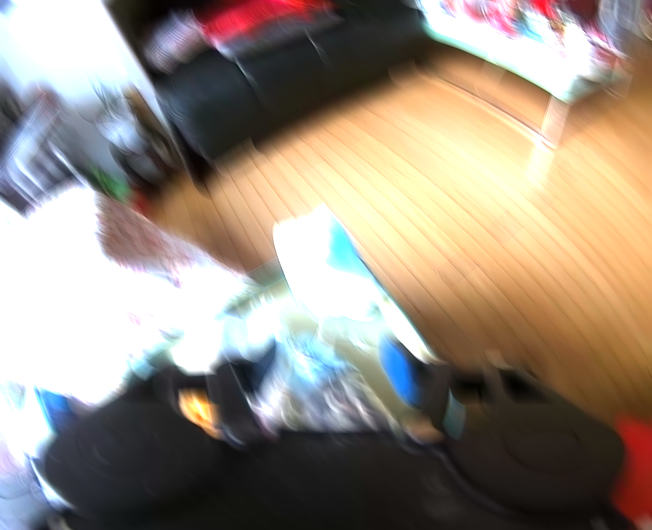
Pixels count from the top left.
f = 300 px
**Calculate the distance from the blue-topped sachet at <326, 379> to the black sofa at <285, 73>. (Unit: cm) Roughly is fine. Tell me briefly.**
Roughly 93 cm in a straight line.

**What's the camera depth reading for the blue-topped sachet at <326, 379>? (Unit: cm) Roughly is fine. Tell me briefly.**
About 22 cm from the camera.

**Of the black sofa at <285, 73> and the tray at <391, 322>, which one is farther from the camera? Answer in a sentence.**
I think the black sofa.

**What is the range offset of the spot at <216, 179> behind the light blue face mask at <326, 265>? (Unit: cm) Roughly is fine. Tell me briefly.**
About 80 cm further away.

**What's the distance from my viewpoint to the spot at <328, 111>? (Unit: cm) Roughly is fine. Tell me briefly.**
108 cm, roughly.

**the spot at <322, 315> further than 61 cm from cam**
No

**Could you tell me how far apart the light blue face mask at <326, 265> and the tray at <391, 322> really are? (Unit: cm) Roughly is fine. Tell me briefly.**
approx 9 cm

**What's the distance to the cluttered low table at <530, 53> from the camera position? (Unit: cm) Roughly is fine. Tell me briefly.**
Roughly 62 cm from the viewpoint.

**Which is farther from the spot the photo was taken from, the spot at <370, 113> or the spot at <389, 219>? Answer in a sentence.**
The more distant is the spot at <370, 113>.

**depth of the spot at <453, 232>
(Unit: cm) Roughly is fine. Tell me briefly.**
Depth: 73 cm.

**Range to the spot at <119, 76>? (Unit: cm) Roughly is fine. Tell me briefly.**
75 cm from the camera.

